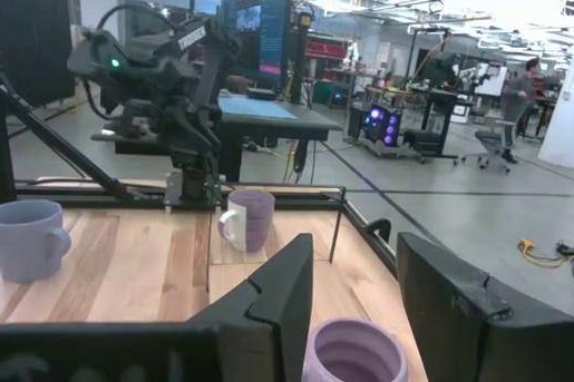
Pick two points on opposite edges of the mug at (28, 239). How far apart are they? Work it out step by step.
True size ≈ 12.1 cm
Endpoints: (18, 201), (40, 279)
Apparent size = √((40 - 18)² + (279 - 201)²) = 81 px
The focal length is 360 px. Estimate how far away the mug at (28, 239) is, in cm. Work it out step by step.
Distance from the camera = focal length × true size / apparent size = 360 × 12.1 / 81 = 53.8 cm
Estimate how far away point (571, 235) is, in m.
3.106
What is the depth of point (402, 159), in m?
4.613
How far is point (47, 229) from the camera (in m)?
0.499
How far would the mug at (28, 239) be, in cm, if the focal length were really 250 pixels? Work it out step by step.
Distance from the camera = focal length × true size / apparent size = 250 × 12.1 / 81 = 37.3 cm
